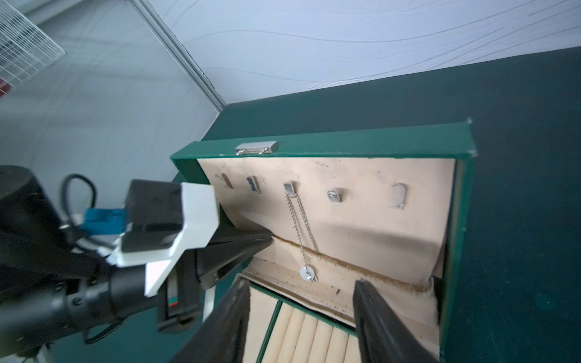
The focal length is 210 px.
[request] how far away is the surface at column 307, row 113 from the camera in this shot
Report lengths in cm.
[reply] Its depth is about 52.7 cm.
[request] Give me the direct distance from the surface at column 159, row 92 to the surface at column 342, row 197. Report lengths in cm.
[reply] Close to 68.1 cm.
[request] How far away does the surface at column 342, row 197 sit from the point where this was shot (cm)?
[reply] Somewhere near 17.0 cm.
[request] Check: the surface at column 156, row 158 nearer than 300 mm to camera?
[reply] No.
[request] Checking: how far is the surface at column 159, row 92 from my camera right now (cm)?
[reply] That's 62.2 cm.
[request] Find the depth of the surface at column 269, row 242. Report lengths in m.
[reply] Its depth is about 0.220 m.
